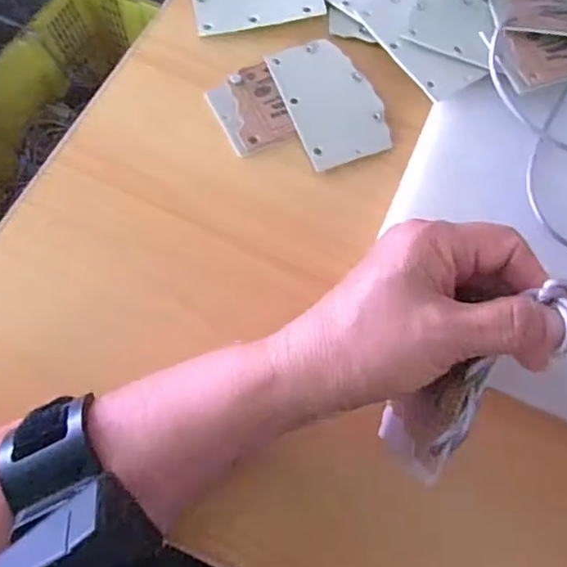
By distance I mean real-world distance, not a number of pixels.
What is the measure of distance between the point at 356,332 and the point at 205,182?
0.523ft

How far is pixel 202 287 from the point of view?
1.061 feet

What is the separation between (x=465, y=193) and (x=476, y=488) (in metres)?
0.16

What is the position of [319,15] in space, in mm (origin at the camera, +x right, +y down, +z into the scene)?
(24, -179, 376)

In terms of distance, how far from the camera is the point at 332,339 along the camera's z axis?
0.23 m

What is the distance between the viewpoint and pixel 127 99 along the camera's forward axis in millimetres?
360

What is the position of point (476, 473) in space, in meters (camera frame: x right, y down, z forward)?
(0.101, 0.098, 0.311)

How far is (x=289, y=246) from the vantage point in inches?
13.11

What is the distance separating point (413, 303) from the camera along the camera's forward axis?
226 mm

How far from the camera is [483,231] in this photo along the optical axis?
24.2 cm

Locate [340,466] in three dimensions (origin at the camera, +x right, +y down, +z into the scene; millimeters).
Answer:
(31, 95, 320)

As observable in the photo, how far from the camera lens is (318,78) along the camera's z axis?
1.170 ft

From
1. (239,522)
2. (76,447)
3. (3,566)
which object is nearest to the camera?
(3,566)

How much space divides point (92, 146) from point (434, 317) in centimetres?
22.9

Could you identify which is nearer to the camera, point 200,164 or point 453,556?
point 453,556

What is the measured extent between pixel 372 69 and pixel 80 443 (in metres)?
0.27

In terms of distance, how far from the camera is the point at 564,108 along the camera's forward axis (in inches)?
13.48

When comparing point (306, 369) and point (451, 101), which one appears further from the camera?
point (451, 101)

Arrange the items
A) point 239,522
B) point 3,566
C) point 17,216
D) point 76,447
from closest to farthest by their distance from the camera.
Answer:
point 3,566 < point 76,447 < point 239,522 < point 17,216

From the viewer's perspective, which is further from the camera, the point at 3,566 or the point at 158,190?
the point at 158,190

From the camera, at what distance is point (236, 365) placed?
24.4 cm

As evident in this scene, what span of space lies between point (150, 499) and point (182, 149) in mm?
196

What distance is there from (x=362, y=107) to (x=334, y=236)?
0.09 metres
